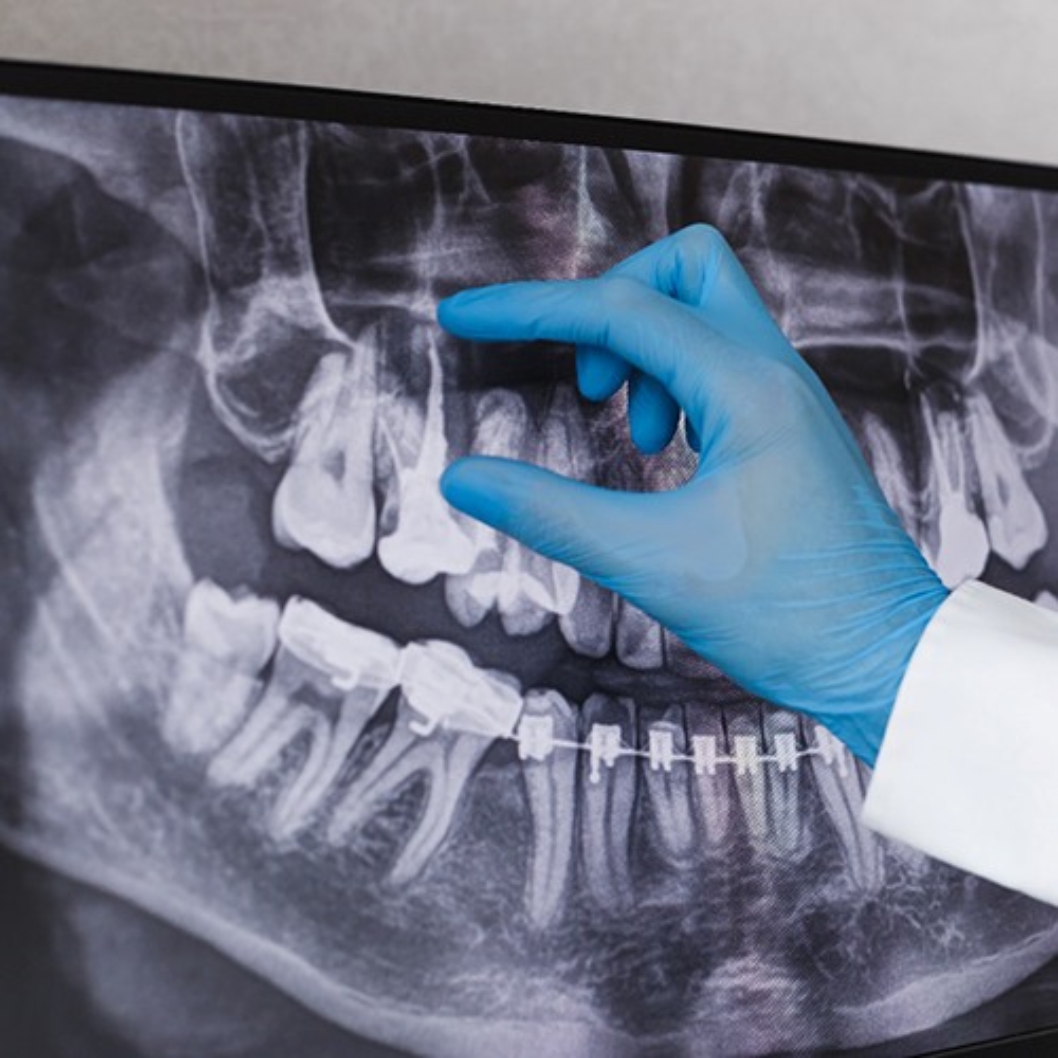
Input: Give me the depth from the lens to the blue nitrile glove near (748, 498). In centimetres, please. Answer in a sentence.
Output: The blue nitrile glove near (748, 498) sits 67.4 centimetres from the camera.
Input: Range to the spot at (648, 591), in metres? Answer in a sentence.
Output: From where the picture was taken, the spot at (648, 591) is about 0.670 metres away.
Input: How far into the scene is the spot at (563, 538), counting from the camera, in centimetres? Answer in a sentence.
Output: The distance from the camera to the spot at (563, 538) is 66.4 centimetres.
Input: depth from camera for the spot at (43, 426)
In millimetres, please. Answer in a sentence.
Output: The spot at (43, 426) lies at roughly 632 millimetres from the camera.
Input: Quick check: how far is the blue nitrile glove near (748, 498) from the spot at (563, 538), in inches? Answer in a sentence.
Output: From the blue nitrile glove near (748, 498) to the spot at (563, 538) it is 2.2 inches.
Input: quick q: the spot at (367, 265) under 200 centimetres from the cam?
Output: Yes.
